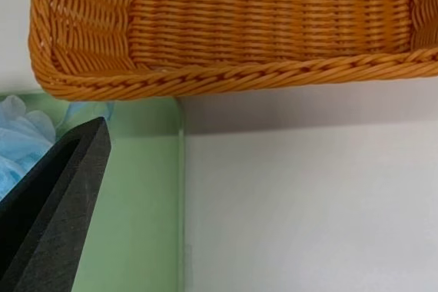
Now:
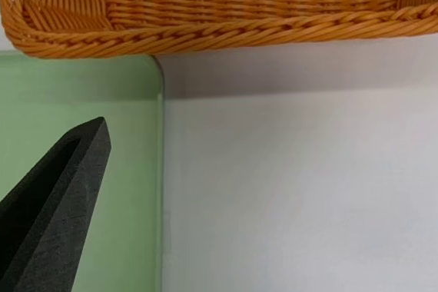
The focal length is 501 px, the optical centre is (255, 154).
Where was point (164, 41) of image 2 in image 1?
[187, 84]
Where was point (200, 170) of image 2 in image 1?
[221, 205]
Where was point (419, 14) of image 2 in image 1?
[434, 56]
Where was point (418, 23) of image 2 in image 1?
[433, 64]
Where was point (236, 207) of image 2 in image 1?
[256, 240]
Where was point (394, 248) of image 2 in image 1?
[413, 281]
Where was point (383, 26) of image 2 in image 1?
[399, 68]
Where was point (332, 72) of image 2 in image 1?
[348, 107]
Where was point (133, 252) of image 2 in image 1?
[156, 285]
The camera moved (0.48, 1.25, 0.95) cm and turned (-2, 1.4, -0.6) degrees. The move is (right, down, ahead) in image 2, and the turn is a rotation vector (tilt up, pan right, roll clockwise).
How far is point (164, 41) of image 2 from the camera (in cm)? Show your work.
Match in image 1: (187, 84)
Lens distortion: small
Without the rotation = (187, 84) rotated by (2, -1.4, 0.6) degrees = (175, 65)
Parallax in y = 65 − 41 = 24 px
Pixels from centre = 65 − 154 = -89 px
Depth = (focal length × move down − pixels from centre × move ahead) ÷ parallax = (501 × 1.25 − (-89) × 0.95) ÷ 24 = (626.25 − (-84.55)) ÷ 24 = 710.8 ÷ 24 = 29.6 cm
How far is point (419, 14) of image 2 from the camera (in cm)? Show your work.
Match in image 1: (434, 56)
Lens distortion: small
Without the rotation = (434, 56) rotated by (2, -1.4, 0.6) degrees = (423, 40)
Parallax in y = 40 − 14 = 26 px
Pixels from centre = 40 − 154 = -114 px
Depth = (focal length × move down − pixels from centre × move ahead) ÷ parallax = (501 × 1.25 − (-114) × 0.95) ÷ 26 = (626.25 − (-108.3)) ÷ 26 = 734.55 ÷ 26 = 28.3 cm
